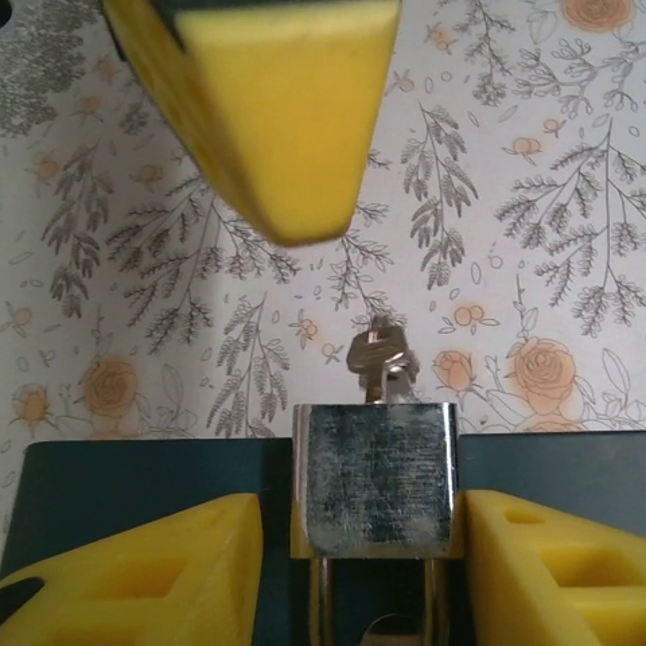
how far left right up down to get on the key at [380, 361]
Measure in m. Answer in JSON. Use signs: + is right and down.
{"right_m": 0.004, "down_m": -0.018}
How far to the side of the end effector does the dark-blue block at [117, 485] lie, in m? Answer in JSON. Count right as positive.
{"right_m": -0.049}
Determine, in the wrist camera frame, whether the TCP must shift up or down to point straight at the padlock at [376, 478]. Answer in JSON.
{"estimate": "up"}
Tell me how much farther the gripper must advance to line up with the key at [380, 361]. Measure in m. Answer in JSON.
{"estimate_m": 0.024}
